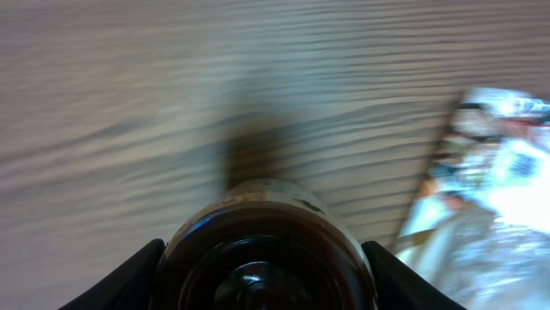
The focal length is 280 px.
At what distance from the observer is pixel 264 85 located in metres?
0.172

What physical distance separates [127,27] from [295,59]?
103 millimetres

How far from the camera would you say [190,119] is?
0.174 metres

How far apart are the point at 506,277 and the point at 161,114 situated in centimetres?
25.4

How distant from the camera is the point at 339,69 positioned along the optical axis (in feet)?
0.563

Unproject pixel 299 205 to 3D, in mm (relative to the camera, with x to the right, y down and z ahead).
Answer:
(8, 15, 82)

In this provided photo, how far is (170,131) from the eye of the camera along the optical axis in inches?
6.86

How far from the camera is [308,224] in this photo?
7.6cm

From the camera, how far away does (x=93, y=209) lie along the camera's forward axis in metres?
0.179

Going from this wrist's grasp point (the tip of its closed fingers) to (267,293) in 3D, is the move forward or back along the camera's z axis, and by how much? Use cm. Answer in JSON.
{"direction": "back", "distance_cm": 1.9}

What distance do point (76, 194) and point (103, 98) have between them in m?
0.064

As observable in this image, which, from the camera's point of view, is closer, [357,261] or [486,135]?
[357,261]

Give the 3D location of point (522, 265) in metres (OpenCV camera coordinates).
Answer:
(0.170, 0.076, 0.188)

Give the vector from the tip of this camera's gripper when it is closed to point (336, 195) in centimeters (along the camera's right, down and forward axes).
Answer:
(4.2, -0.8, 8.6)

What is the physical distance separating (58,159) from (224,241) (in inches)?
6.32

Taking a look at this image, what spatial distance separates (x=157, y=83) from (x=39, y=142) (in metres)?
0.084

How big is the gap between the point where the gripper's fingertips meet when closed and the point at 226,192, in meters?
0.090

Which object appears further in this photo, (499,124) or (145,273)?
(499,124)

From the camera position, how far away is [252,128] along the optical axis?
0.574 ft

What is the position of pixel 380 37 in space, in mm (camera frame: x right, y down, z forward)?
(66, -71, 170)

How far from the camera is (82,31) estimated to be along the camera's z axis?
166mm

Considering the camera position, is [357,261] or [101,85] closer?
[357,261]

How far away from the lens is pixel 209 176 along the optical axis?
0.584ft

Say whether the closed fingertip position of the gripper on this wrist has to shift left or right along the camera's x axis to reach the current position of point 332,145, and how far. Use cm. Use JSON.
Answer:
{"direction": "right", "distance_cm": 3.8}

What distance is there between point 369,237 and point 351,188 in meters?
0.036
